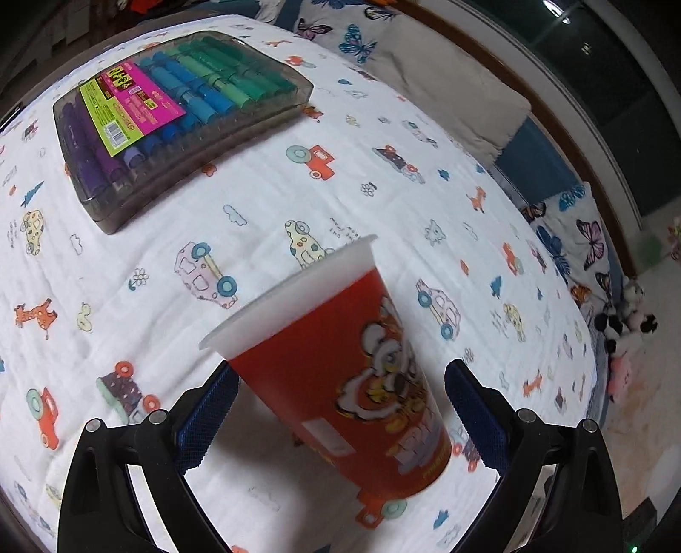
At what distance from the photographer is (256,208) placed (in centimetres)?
16.9

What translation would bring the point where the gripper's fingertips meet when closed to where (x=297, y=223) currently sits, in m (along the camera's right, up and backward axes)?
(-0.029, 0.081, -0.046)

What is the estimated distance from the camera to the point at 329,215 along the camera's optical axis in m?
0.19

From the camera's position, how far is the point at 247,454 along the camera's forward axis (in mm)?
120

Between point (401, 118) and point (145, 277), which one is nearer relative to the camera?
point (145, 277)

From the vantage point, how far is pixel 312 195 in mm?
187

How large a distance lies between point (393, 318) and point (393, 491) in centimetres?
8.4

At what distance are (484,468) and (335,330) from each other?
0.22 metres

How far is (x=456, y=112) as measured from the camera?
2.166 feet

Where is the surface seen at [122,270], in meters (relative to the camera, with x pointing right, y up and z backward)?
(-0.137, 0.012, -0.123)

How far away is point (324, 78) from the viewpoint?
24.9cm

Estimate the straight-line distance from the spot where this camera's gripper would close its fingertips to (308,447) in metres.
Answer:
0.06

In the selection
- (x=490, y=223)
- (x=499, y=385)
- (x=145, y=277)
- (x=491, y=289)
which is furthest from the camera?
(x=490, y=223)

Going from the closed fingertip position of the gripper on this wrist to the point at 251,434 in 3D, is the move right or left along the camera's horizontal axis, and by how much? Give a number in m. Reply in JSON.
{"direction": "left", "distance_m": 0.049}

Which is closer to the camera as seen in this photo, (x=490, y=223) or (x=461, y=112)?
(x=490, y=223)

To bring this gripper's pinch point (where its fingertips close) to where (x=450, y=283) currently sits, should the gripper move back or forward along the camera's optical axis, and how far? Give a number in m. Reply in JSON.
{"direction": "forward", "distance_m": 0.078}

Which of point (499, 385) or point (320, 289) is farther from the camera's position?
point (499, 385)

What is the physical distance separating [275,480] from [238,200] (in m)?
0.18

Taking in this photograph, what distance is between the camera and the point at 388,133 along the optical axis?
0.809 feet

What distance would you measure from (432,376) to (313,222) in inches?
5.53

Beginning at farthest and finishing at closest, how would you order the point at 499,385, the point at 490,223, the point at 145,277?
the point at 490,223 → the point at 499,385 → the point at 145,277

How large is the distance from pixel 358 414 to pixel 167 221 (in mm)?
161

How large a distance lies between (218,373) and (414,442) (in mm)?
85

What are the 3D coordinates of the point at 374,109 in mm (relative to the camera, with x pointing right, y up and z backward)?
(41, 215, -257)

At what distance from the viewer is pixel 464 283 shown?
0.707 feet

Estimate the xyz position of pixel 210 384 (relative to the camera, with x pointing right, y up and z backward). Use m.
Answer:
(-0.049, -0.036, -0.087)

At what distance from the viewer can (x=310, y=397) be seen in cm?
8.0
